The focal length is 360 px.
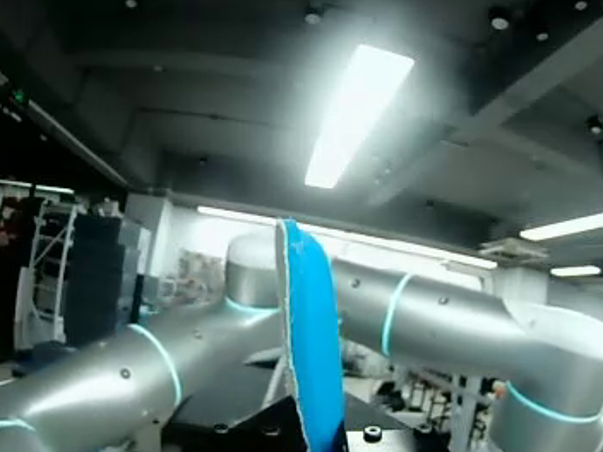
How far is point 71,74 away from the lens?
2.736m

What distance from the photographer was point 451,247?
472.1 cm

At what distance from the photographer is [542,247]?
15.025 feet

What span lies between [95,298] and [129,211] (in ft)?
11.692

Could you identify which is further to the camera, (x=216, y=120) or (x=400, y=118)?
(x=216, y=120)

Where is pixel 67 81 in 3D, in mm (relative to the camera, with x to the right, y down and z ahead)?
(-2210, -1433, 2712)

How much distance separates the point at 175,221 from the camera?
5.057 m

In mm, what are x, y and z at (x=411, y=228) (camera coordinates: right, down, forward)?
(1488, 18, 4739)

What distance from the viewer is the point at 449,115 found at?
8.371ft

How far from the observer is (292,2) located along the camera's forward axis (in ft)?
6.720

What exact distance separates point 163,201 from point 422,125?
143.05 inches

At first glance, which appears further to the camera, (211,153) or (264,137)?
(211,153)

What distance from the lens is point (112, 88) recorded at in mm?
3291

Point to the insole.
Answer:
(316, 413)

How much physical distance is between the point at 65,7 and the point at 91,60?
2.266 ft

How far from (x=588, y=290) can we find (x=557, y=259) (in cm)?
96.5

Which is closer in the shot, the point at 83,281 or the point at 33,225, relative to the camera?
the point at 83,281

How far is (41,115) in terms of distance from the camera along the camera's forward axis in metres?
2.798
